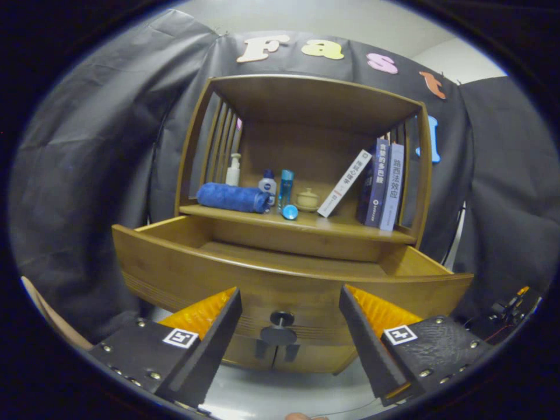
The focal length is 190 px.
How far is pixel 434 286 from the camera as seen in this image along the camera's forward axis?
15.8 centimetres

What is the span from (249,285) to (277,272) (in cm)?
3.7

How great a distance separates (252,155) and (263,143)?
0.069m

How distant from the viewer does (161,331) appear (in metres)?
0.063

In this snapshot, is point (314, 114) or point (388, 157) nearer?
point (388, 157)

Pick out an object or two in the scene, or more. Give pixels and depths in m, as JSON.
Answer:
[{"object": "knob", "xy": [282, 319], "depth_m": 0.170}]

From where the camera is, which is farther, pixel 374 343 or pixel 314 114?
pixel 314 114

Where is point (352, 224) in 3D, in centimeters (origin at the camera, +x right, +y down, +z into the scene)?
(17.9, 4.2, 45.0)

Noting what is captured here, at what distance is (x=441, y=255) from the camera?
0.729 metres

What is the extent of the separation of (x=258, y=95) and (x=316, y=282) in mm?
560

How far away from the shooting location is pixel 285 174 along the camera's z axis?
23.99 inches

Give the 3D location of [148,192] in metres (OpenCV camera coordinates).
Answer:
(-0.586, -0.097, 0.701)

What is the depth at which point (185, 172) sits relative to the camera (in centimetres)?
38.5

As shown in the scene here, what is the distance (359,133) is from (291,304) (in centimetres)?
71.2

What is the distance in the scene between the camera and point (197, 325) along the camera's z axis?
0.082 m

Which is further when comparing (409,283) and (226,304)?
(409,283)

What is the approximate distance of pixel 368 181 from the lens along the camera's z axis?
48.9cm

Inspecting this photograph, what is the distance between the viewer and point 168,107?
26.62 inches
